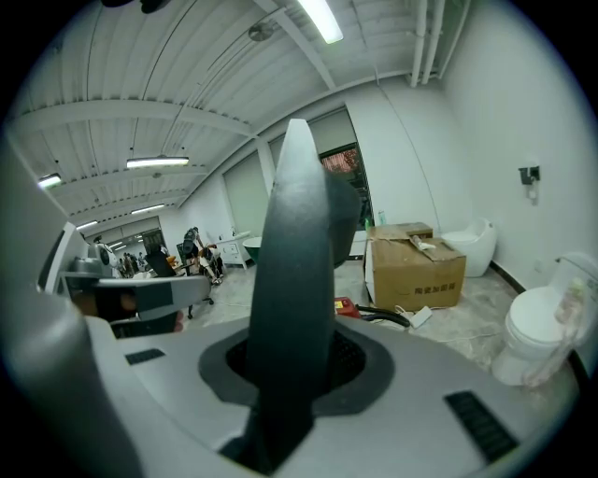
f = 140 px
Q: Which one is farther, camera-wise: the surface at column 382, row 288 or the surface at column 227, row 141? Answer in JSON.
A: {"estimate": "surface at column 227, row 141"}
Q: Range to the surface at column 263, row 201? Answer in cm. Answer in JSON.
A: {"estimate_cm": 296.2}
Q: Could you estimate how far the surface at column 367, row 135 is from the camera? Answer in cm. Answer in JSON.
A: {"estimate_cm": 165.9}
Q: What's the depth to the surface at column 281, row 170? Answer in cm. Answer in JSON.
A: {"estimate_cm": 8.7}
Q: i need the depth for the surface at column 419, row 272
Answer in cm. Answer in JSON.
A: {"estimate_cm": 85.4}
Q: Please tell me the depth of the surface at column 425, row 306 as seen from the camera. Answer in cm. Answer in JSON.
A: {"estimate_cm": 87.3}
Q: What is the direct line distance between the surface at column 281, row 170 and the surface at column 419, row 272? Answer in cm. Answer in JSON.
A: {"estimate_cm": 120.7}
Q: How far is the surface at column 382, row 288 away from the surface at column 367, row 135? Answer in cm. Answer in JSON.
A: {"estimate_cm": 205.4}
